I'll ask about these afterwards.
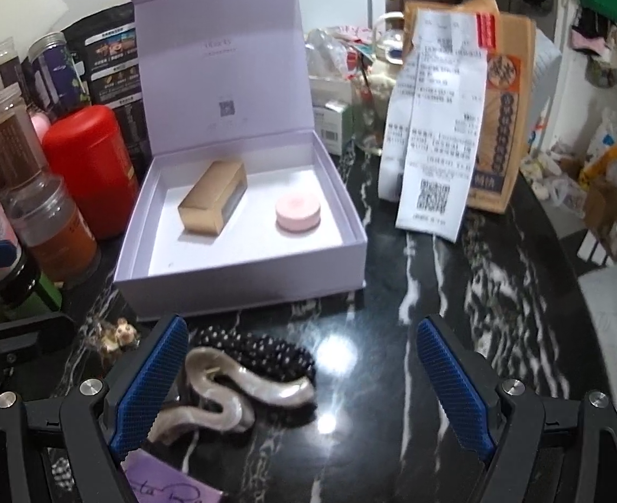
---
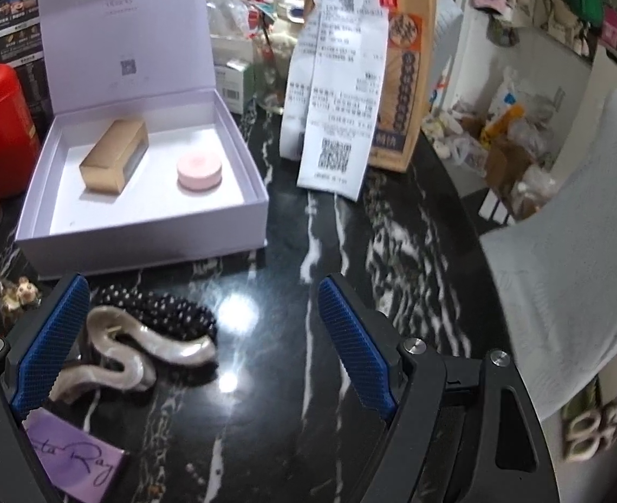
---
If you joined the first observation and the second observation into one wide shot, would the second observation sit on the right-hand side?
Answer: yes
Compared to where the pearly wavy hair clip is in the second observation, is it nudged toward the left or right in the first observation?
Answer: right
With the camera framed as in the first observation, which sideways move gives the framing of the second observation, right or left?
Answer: right
